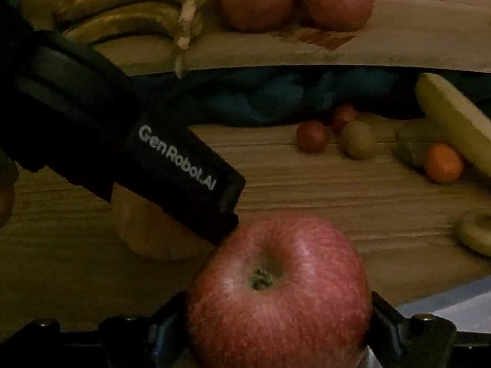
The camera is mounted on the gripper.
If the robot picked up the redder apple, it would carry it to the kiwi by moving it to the right in the frame.
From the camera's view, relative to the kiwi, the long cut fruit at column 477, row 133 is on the right.
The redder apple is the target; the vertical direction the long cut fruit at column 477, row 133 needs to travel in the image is down.
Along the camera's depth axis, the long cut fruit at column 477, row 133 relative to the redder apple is farther.
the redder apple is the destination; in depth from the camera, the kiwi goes closer
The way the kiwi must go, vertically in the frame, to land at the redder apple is down.
